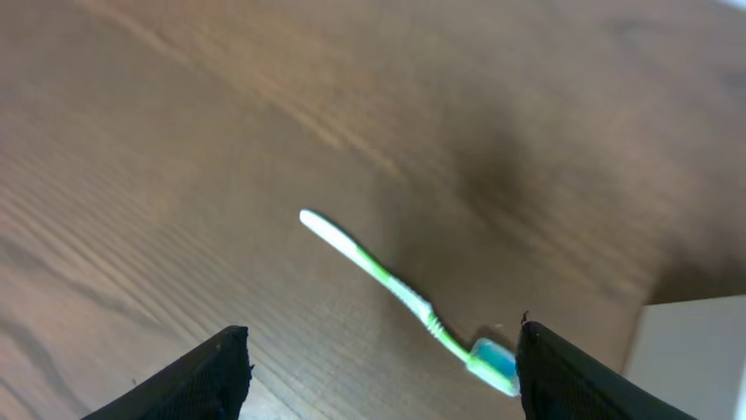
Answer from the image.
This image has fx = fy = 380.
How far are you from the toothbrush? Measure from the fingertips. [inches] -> 7.4 inches
